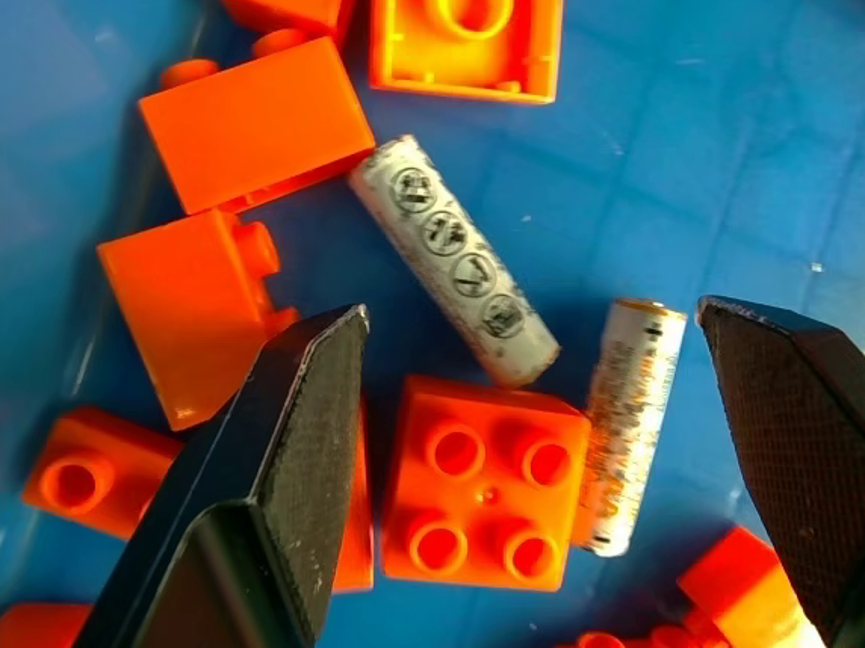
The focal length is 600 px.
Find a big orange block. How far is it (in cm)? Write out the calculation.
Position in the image: (468, 6)
Endpoints: (372, 12), (559, 20)
Size in the image = √((559 − 372)² + (20 − 12)²) = 187 px
Real size ≈ 3.2 cm
Distance from the camera = focal length × real size ÷ size in the image = 600 × 3.2 ÷ 187 = 10.3 cm
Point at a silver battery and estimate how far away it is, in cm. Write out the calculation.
Position in the image: (396, 183)
Endpoints: (426, 286), (488, 240)
Size in the image = √((488 − 426)² + (286 − 240)²) = 77 px
Real size ≈ 1.3 cm
Distance from the camera = focal length × real size ÷ size in the image = 600 × 1.3 ÷ 77 = 10.1 cm
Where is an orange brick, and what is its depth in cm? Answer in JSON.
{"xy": [97, 475], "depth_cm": 9.1}
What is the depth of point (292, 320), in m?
0.10
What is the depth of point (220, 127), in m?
0.09
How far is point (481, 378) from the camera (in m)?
0.12
